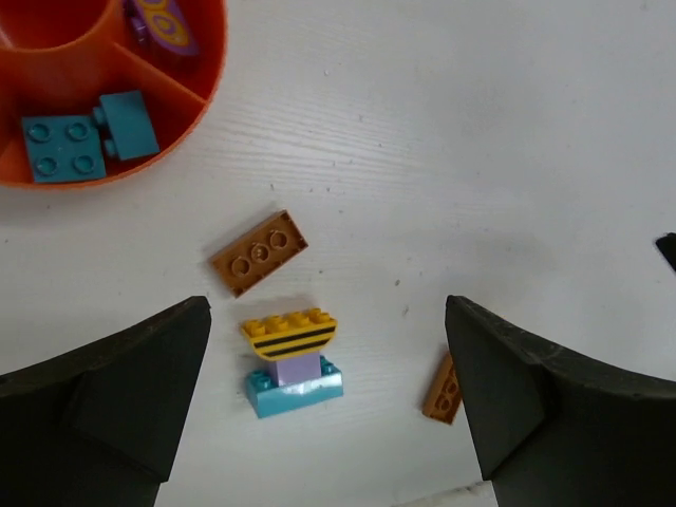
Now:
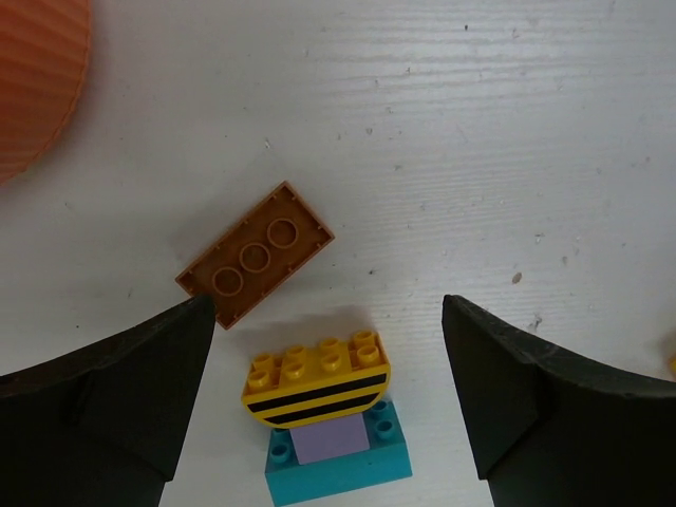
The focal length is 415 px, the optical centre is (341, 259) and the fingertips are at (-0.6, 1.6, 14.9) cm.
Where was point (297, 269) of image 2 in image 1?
[285, 263]
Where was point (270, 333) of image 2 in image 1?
[256, 307]
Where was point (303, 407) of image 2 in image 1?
[286, 346]
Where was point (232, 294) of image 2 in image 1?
[244, 275]
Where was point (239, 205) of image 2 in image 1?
[253, 221]
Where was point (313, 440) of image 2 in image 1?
[290, 369]
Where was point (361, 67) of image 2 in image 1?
[327, 154]
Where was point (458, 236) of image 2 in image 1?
[369, 254]
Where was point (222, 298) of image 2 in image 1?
[236, 278]
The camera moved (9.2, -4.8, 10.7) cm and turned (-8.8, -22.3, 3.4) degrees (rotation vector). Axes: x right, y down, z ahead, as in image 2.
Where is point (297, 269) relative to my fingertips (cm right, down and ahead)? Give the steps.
In image 1: (285, 263)
Lens distortion: small
Corrected for the turn = (285, 263) rotated by (8.8, 22.3, -3.4) degrees = (448, 196)
Disparity in x = 448 − 297 = 151 px
Pixels from centre = 448 − 341 = 107 px
Depth = (focal length × move right − pixels from centre × move ahead) / disparity = (415 × 9.2 − 107 × 10.7) / 151 = (3818 − 1144.9) / 151 = 2673.1 / 151 = 17.7 cm
Right of the camera = (x − centre x) × depth / focal length = (297 − 341) × 17.7 / 415 = -1.9 cm
Down from the camera = (y − centre y) × depth / focal length = (269 − 259) × 17.7 / 415 = 0.4 cm
From the fingertips = (right, down, depth) − fingertips = (-1.9, 0.4, 17.7) − (-0.6, 1.6, 14.9) = (-1.3, -1.2, 2.8) cm
Between the fingers? no
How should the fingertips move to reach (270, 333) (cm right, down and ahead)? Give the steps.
In image 1: (256, 307)
Lens distortion: small
Corrected for the turn = (256, 307) rotated by (8.8, 22.3, -3.4) degrees = (421, 242)
Disparity in x = 421 − 270 = 151 px
Pixels from centre = 421 − 341 = 80 px
Depth = (focal length × move right − pixels from centre × move ahead) / disparity = (415 × 9.2 − 80 × 10.7) / 151 = (3818 − 856) / 151 = 2962 / 151 = 19.6 cm
Right of the camera = (x − centre x) × depth / focal length = (270 − 341) × 19.6 / 415 = -3.4 cm
Down from the camera = (y − centre y) × depth / focal length = (333 − 259) × 19.6 / 415 = 3.5 cm
From the fingertips = (right, down, depth) − fingertips = (-3.4, 3.5, 19.6) − (-0.6, 1.6, 14.9) = (-2.8, 1.9, 4.7) cm
Between the fingers? no
